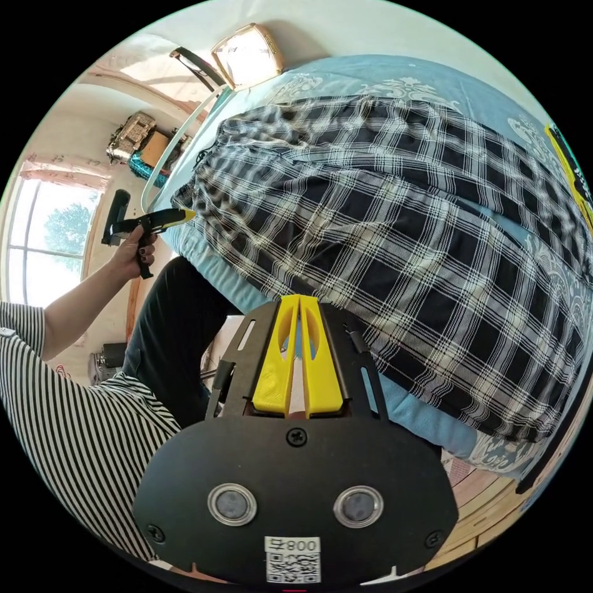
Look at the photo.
- Would you say the surface at (160, 300) sits under 20 inches away from the camera?
= yes
- I'd like the distance from the camera to the surface at (172, 270). [inches] Roughly is fine.
= 12
- Straight-line distance, the surface at (180, 192) to the surface at (160, 300)? [inches] Roughly is fine.
= 11
- The surface at (159, 292) closer than 20 inches to the lens?
= yes
- how far away is the surface at (230, 270) from the camera in this shot
[inches] Roughly is fine.
= 10
- Please tell me the depth of the surface at (180, 192) as seen from the camera. [inches] Roughly is fine.
= 14
